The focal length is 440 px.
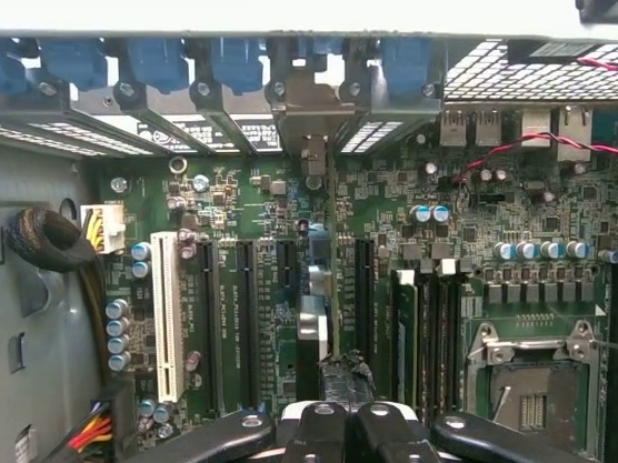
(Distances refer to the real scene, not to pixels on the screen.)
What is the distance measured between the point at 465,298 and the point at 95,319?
0.20 m

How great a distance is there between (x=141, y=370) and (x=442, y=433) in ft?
0.60

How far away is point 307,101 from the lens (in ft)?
0.40

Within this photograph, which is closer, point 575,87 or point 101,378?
point 575,87

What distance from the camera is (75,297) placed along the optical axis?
0.710 feet

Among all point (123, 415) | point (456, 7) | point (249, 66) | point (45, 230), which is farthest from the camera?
point (123, 415)

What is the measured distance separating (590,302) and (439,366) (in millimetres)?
93

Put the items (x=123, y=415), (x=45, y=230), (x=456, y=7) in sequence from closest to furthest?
(x=456, y=7) < (x=45, y=230) < (x=123, y=415)

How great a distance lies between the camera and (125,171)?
0.23 m

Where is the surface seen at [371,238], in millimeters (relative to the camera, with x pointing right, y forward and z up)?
(33, 232, -4)

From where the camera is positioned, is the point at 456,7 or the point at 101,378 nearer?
the point at 456,7

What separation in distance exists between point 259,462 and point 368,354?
0.15 metres

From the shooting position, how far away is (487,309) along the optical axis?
236 millimetres

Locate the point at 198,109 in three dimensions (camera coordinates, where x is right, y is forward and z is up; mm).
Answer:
(-30, 122, 34)

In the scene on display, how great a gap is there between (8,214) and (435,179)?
19.3cm

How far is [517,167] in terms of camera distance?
230 mm

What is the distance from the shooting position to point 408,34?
80 mm

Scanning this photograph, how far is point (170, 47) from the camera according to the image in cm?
10.7

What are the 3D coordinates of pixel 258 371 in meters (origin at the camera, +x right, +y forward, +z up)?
(-0.027, 0.233, -0.075)

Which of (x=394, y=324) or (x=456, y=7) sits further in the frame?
(x=394, y=324)

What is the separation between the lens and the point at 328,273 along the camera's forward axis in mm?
171

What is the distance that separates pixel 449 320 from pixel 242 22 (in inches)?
7.73

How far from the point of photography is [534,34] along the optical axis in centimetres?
8.0
